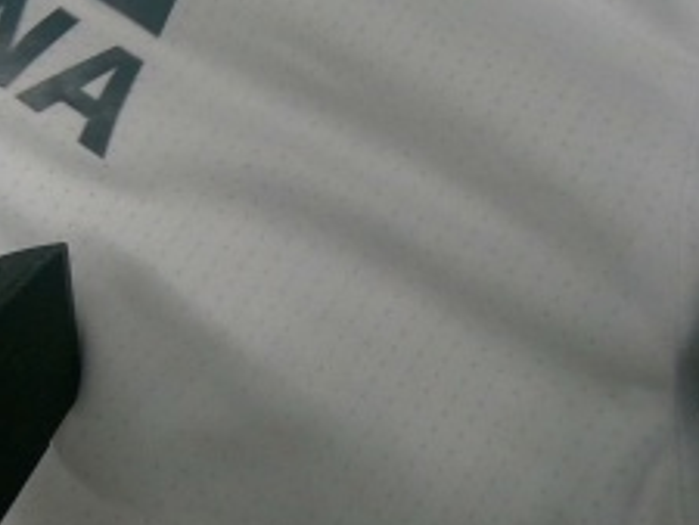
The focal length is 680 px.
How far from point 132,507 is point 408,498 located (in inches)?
1.55

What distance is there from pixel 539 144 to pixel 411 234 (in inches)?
1.04

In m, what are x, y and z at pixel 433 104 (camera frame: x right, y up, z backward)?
(0.014, 0.027, -0.114)

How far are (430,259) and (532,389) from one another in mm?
24

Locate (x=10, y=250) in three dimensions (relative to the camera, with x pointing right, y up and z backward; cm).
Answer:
(-5.5, 0.2, -10.8)

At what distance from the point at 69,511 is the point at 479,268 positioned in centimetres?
7.0

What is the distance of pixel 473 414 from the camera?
0.323ft

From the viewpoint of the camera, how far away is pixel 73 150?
0.113 meters

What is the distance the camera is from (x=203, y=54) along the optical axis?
12.0 cm

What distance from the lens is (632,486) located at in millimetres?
98

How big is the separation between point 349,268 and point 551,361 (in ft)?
0.109

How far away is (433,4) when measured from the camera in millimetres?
124

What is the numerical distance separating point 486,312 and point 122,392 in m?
0.056

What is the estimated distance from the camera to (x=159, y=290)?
103 mm

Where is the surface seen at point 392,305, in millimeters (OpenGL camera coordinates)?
(7, -7, -104)

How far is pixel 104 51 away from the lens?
0.121 meters

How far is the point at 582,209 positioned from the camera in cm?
10.8

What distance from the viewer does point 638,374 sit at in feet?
0.336

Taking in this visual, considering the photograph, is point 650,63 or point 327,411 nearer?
point 327,411
